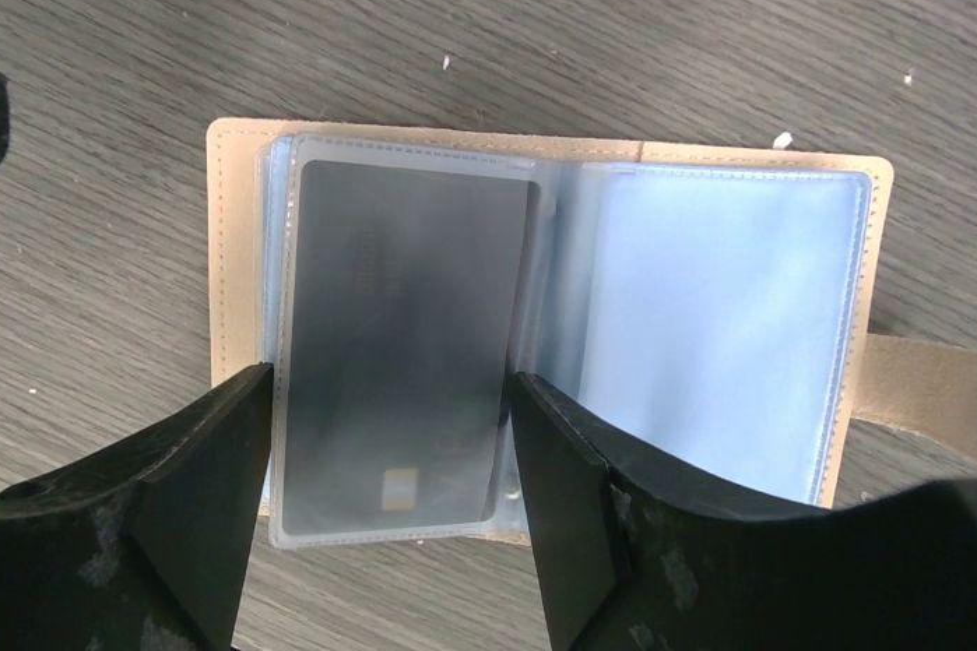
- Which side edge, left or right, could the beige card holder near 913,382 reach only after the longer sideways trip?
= left
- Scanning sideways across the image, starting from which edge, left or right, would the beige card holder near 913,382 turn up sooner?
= right
